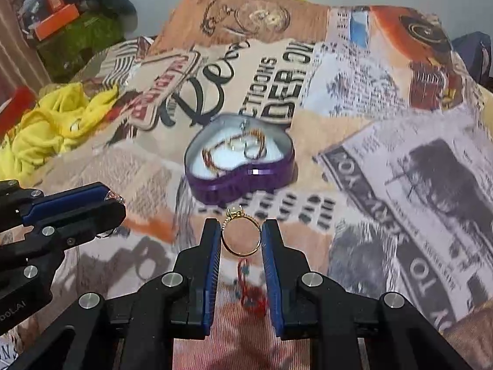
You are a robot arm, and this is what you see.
Going from the bed cover at x=403, y=198 to the yellow cloth at x=64, y=117 in camera left/right, up/down and forward/back terms: 568 mm to the left, 142 mm up and 342 mm forward.
With the yellow cloth at x=64, y=117 as reference, camera depth of the heart-shaped purple tin at x=270, y=172: closer.
To reach the heart-shaped purple tin at x=270, y=172, the bed cover at x=403, y=198 would have to move horizontally in the image, toward the left.
